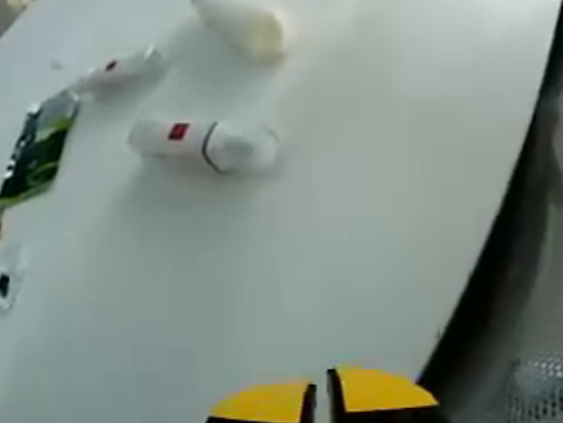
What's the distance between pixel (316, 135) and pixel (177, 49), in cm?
Around 21.2cm, point to point.
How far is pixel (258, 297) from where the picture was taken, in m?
About 0.232m from the camera.
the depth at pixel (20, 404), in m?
It's roughly 0.264m from the lens.
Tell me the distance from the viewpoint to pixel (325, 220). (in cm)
Estimated at 23.8cm.
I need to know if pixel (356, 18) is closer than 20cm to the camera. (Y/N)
N.
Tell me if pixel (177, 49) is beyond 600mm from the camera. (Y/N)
N.
